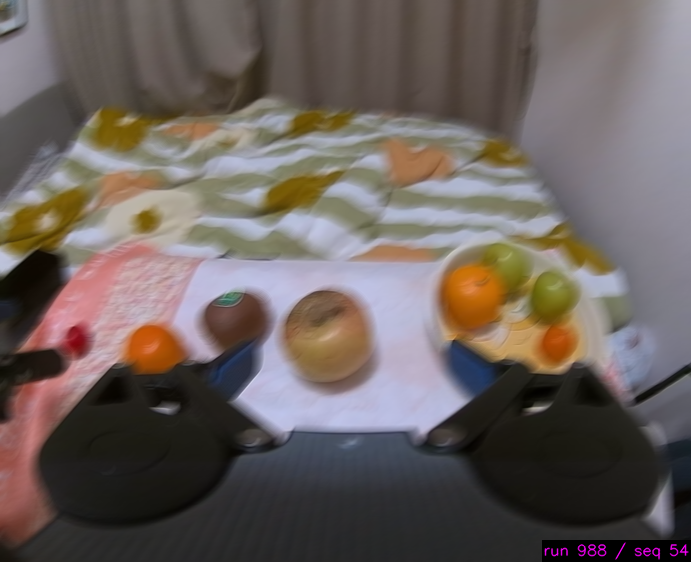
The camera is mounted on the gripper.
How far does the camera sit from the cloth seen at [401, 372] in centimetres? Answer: 26.7
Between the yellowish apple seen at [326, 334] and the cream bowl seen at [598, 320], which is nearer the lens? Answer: yellowish apple
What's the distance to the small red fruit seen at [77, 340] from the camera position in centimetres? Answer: 24.5
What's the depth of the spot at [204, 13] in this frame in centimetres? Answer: 84.3
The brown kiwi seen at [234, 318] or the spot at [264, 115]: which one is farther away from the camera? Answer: spot at [264, 115]
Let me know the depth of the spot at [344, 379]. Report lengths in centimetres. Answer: 26.2
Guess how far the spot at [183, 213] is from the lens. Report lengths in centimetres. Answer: 69.5
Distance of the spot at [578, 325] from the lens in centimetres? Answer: 28.7
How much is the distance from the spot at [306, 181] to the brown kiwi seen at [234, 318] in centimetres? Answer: 56.1
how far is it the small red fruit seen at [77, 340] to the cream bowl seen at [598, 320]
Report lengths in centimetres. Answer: 55.5
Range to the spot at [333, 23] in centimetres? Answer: 101.7
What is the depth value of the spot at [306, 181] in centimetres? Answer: 76.2
